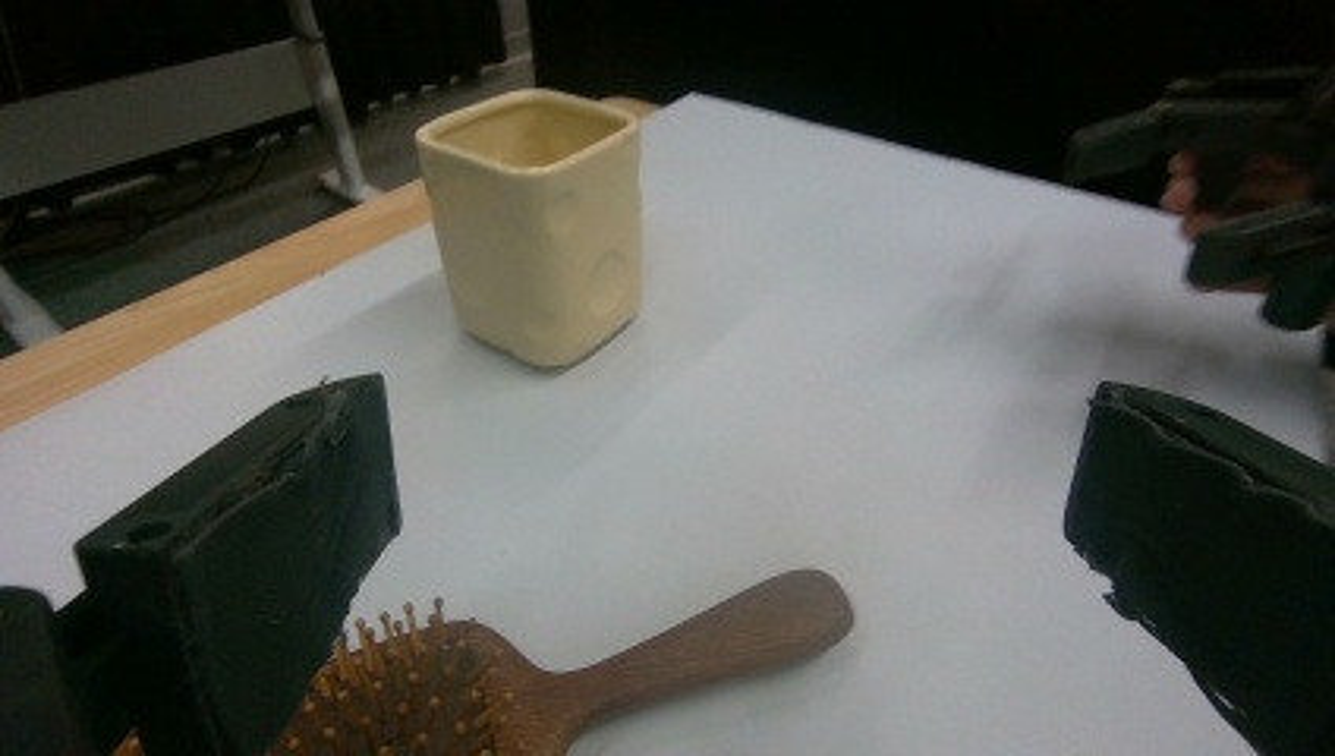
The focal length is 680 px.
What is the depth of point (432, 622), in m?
0.215
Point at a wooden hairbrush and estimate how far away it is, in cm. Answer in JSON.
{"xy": [432, 691], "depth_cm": 19.7}
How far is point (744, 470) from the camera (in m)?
0.301
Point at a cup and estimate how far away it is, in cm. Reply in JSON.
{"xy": [577, 275], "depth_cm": 31.3}
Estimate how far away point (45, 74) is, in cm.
138.5
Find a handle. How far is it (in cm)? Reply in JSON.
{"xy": [785, 618], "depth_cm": 22.9}
